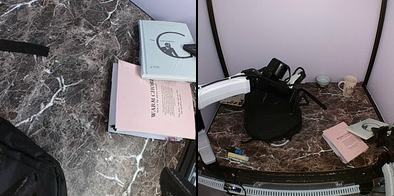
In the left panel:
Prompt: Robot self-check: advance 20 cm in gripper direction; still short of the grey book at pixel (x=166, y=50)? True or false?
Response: True.

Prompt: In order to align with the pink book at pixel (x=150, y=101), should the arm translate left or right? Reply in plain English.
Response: In the photo, the pink book at pixel (x=150, y=101) is found to the right of the gripper.

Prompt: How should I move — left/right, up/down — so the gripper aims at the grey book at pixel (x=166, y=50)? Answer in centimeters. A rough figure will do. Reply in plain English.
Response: The lateral and vertical move bringing the gripper in line with the grey book at pixel (x=166, y=50) is 17 cm right and 2 cm up.

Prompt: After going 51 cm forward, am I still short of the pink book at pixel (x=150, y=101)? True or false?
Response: False.

